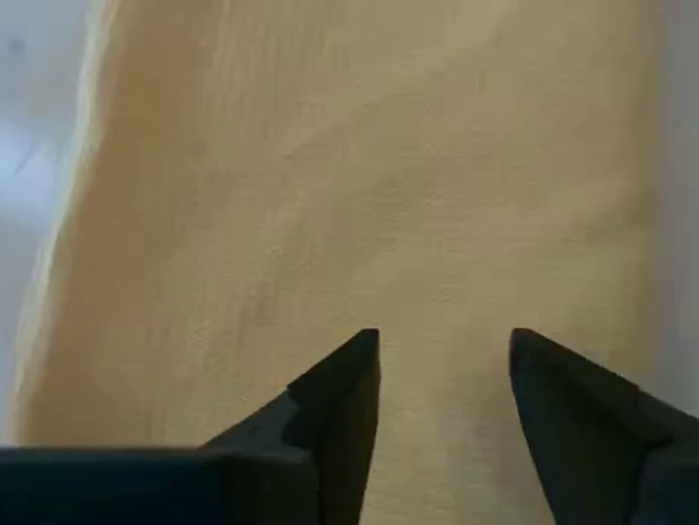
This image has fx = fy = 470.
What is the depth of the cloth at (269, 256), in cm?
15.2
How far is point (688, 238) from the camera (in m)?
0.141
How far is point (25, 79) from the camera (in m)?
0.169
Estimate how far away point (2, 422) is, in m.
0.149
